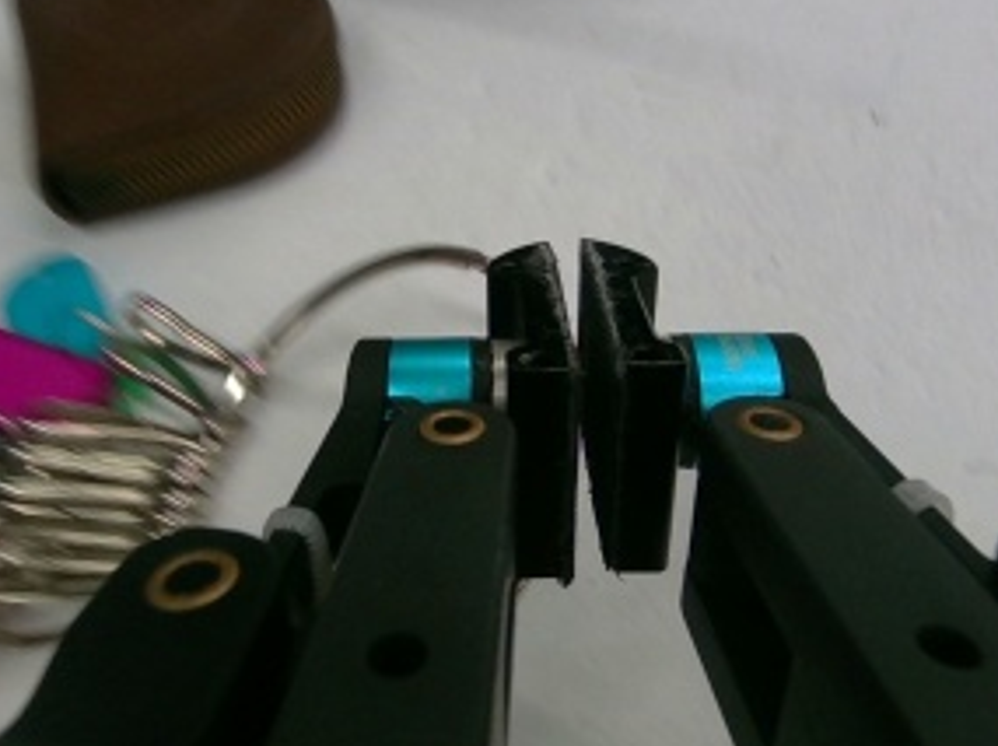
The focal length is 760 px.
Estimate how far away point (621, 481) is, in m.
0.085
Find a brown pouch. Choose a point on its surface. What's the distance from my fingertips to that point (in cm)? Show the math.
Where the fingertips would meet: pixel (563, 394), depth ≈ 11.2 cm
Brown pouch: pixel (180, 50), depth ≈ 19.6 cm
Forward = object depth − fingertip depth = 19.6 − 11.2 = 8.4 cm
Right of the fingertips ≈ -9.2 cm
Down from the fingertips ≈ -8.4 cm
Total distance = √(forward² + right² + down²) = √(8.4² + (-9.2)² + (-8.4)²) = 15.0 cm
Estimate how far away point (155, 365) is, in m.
0.165
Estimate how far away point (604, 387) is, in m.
0.091
